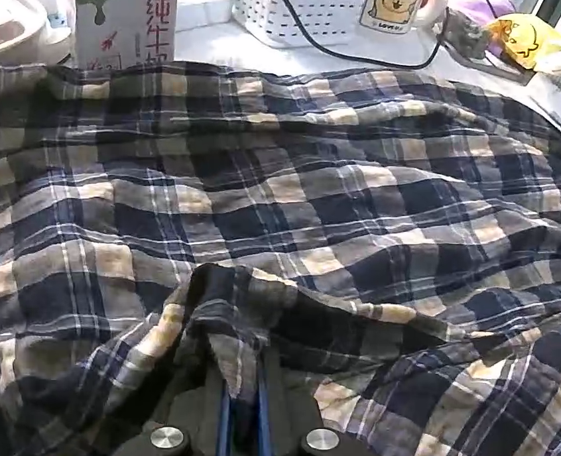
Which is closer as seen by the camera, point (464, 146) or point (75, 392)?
point (75, 392)

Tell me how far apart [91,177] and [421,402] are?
170 mm

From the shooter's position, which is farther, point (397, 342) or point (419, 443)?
point (397, 342)

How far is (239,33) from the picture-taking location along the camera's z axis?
316 millimetres

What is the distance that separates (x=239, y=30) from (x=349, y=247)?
0.760 feet

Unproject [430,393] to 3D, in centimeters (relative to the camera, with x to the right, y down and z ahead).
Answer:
(5.7, 6.1, 13.7)

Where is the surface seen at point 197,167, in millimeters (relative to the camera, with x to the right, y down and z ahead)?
(-41, -31, 201)

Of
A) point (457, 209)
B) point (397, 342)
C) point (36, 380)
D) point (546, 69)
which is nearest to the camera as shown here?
point (36, 380)

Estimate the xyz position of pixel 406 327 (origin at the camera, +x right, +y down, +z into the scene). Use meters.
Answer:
(0.050, 0.038, 0.152)

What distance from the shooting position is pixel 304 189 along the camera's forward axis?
0.20 m

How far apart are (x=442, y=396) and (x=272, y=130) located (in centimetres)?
15.6

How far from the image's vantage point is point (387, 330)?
0.494ft

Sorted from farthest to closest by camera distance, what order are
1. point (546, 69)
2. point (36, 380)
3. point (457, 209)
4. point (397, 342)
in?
point (546, 69)
point (457, 209)
point (397, 342)
point (36, 380)

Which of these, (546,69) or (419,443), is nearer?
(419,443)

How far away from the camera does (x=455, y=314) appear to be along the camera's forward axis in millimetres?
173

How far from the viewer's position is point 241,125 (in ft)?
0.70

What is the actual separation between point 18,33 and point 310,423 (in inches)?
9.46

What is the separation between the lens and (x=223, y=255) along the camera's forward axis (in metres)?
0.17

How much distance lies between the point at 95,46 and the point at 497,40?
42.6cm

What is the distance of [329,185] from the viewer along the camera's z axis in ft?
0.66

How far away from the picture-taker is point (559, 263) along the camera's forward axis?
0.21 metres

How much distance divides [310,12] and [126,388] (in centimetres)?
29.9

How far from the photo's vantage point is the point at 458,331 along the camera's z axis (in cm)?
16.0
